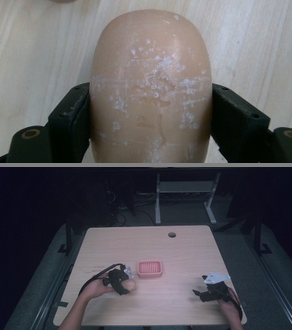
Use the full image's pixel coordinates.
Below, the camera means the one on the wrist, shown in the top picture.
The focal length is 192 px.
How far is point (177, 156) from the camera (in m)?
0.074
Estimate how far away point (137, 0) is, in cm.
13.1
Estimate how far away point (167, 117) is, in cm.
7.2
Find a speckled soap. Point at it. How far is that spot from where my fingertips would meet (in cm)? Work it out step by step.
Where the fingertips would meet: pixel (148, 97), depth ≈ 11.4 cm
Speckled soap: pixel (151, 102), depth ≈ 7.2 cm
Forward = object depth − fingertip depth = 7.2 − 11.4 = -4.2 cm
Right of the fingertips ≈ -0.2 cm
Down from the fingertips ≈ -0.1 cm
Total distance = √(forward² + right² + down²) = √((-4.2)² + (-0.2)² + (-0.1)²) = 4.2 cm
